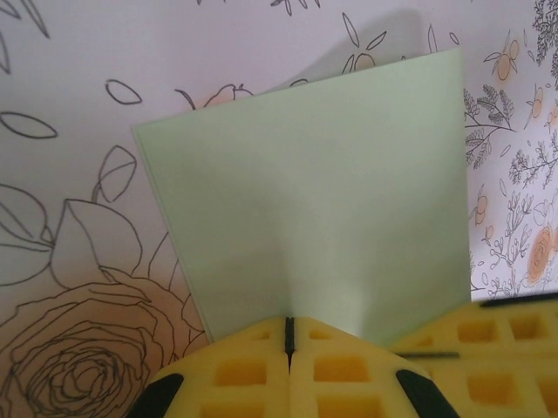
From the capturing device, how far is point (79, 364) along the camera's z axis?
64 millimetres

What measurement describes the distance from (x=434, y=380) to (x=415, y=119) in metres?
0.077

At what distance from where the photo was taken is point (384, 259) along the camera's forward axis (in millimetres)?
114

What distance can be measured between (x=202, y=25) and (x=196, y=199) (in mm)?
35

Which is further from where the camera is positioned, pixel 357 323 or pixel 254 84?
pixel 357 323

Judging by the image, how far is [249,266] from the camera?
0.084 metres

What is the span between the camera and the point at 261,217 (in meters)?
0.083

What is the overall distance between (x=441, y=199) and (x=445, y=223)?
0.040ft

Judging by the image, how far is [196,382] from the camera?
0.061 meters

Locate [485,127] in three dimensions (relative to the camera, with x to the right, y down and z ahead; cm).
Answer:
(8.7, -3.5, 14.4)

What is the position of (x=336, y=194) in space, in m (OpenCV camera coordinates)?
(0.015, -0.004, 0.095)

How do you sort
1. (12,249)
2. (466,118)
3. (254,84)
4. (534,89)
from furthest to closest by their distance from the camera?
(534,89)
(466,118)
(254,84)
(12,249)

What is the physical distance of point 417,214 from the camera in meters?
0.121

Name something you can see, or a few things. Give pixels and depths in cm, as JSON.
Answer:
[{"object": "paper", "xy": [323, 199], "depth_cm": 9.2}]

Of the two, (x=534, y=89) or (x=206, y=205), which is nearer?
(x=206, y=205)

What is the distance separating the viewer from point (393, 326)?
12.6cm

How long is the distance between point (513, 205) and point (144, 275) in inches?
7.39

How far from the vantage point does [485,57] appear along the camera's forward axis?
13.3 cm
